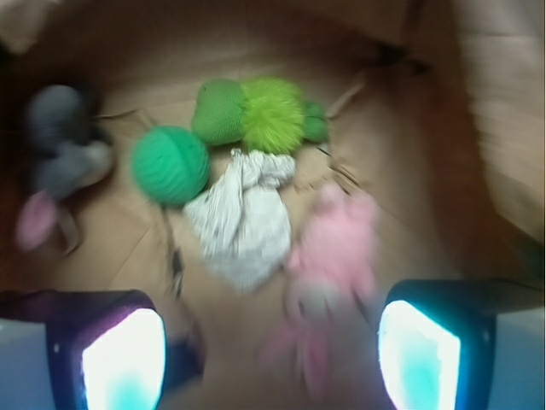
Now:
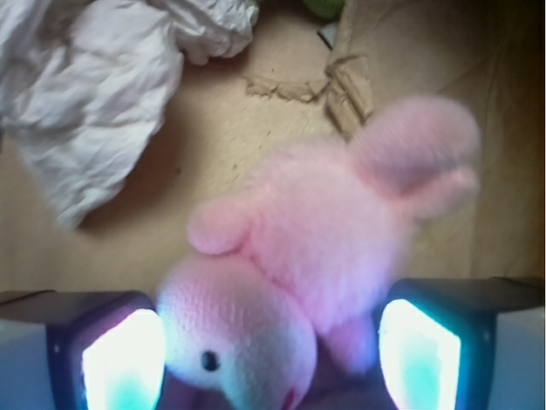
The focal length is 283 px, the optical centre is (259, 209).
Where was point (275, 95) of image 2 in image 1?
[309, 188]
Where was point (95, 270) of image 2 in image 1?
[260, 301]
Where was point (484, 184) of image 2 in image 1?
[425, 192]
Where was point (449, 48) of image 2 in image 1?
[385, 129]
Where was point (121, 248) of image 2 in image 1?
[268, 287]
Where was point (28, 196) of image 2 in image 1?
[212, 280]
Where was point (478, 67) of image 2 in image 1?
[404, 134]
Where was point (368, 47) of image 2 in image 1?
[345, 147]
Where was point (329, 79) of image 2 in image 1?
[333, 171]
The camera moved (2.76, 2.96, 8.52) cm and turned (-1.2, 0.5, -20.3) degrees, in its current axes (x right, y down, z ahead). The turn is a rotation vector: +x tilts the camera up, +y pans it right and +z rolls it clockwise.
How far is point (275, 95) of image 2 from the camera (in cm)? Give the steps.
Same point in image 1: (309, 188)
Lens distortion: small
Without the rotation = (309, 188) rotated by (1.2, -0.5, 20.3) degrees = (312, 200)
Parallax in y = 200 - 95 = 105 px
Pixels from centre = 200 - 209 = -9 px
Depth = (focal length * move down - pixels from centre * move ahead) / parallax = (283 * 2.96 - (-9) * 8.52) / 105 = (837.68 - (-76.68)) / 105 = 914.36 / 105 = 8.7 cm
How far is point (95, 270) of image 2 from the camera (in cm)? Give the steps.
Same point in image 1: (260, 301)
Lens distortion: small
Without the rotation = (260, 301) rotated by (1.2, -0.5, 20.3) degrees = (227, 289)
Parallax in x = 227 - 95 = 132 px
Pixels from centre = 227 - 259 = -32 px
Depth = (focal length * move right - pixels from centre * move ahead) / parallax = (283 * 2.76 - (-32) * 8.52) / 132 = (781.08 - (-272.64)) / 132 = 1053.72 / 132 = 8.0 cm
